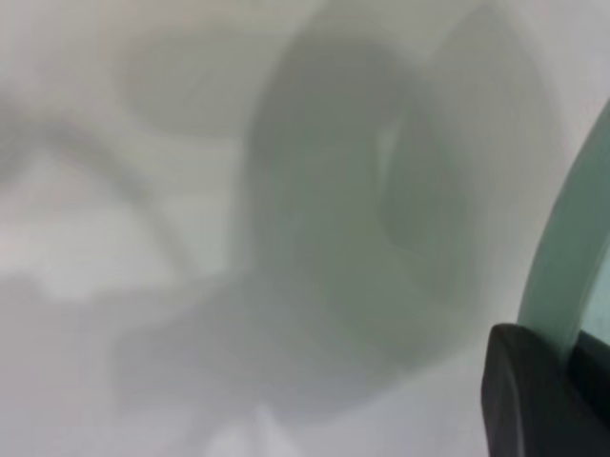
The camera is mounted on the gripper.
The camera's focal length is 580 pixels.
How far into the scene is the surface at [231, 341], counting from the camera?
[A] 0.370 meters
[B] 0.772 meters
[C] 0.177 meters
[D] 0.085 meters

C

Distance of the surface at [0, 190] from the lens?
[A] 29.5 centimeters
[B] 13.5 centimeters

B

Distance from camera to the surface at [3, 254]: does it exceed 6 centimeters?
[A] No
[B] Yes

B

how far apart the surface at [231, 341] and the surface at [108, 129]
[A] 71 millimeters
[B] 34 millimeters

A

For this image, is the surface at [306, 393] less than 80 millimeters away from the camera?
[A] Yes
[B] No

B

